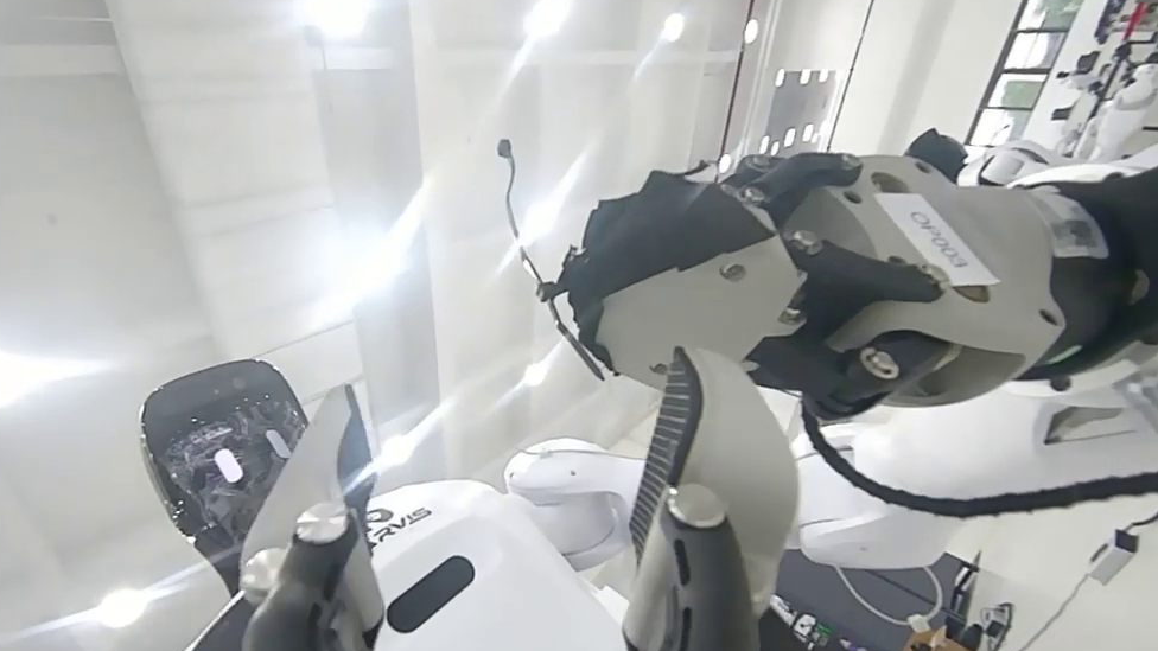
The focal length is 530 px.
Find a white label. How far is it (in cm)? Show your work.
Pixel: (939, 243)
Opposite edges: (895, 193), (975, 285)
Apparent size = sqrt((975 - 895)^2 + (285 - 193)^2) = 122 px
Actual size ≈ 3.4 cm
Depth = focal length * actual size / apparent size = 530 * 3.4 / 122 = 14.8 cm
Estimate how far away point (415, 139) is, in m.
5.00
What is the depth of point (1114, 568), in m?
2.35
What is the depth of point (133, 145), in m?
4.13
